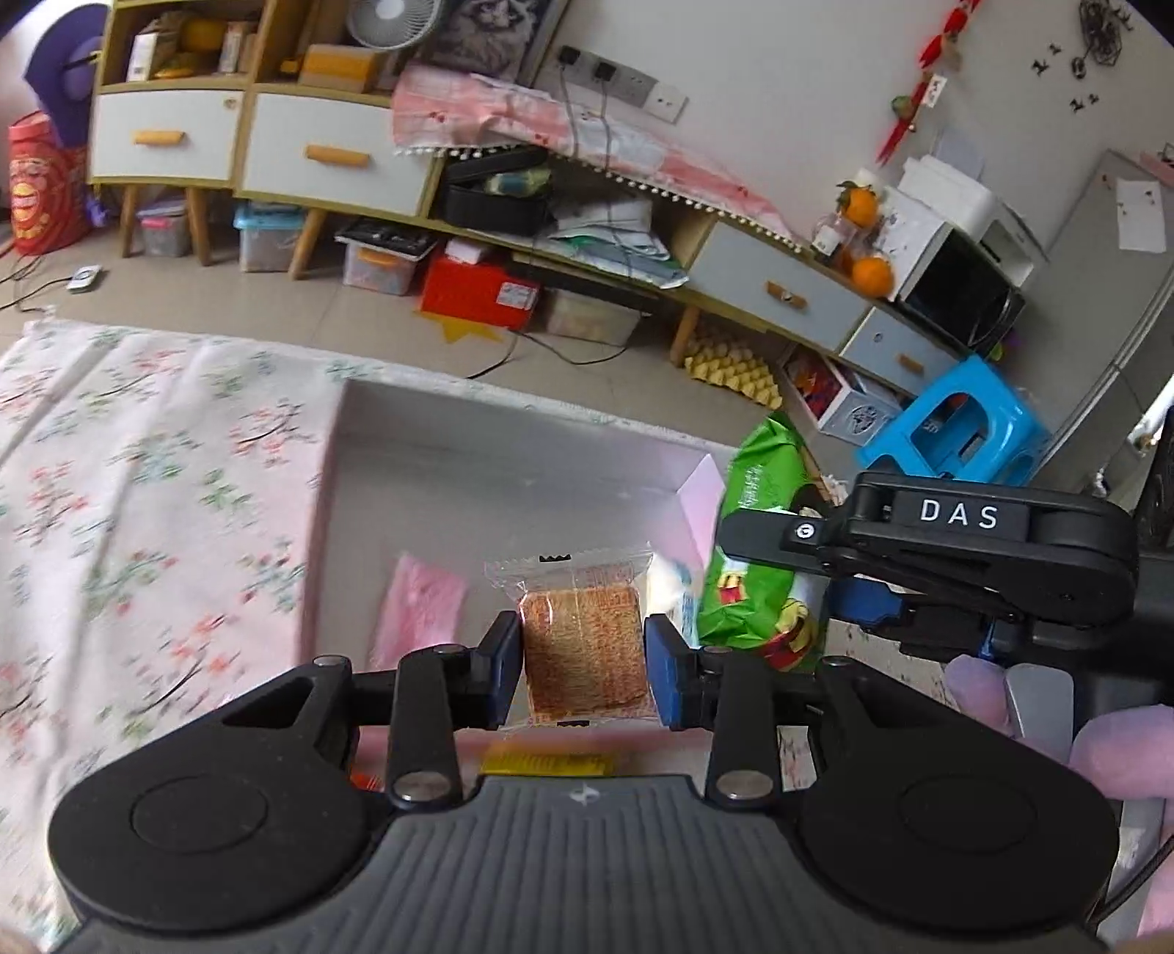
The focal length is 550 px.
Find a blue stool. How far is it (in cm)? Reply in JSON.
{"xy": [952, 452], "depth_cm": 112.3}
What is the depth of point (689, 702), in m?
0.10
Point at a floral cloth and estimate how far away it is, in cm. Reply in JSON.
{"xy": [438, 107], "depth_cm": 59.4}
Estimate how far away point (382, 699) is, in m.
0.09
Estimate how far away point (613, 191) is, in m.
0.77
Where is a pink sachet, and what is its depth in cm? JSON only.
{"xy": [422, 604], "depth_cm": 18.3}
